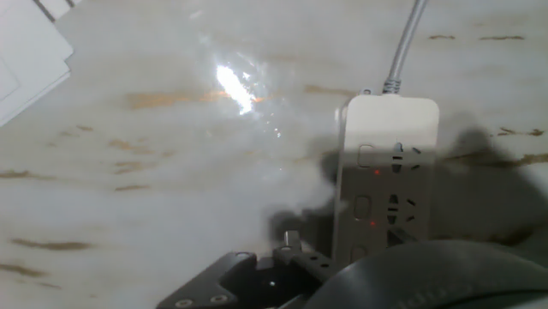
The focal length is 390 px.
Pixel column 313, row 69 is 0 inches above the table.
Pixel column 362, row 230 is 1 inch above the table.
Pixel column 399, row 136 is 1 inch above the table.
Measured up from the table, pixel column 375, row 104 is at 1 inch.
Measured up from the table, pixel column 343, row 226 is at 1 inch.
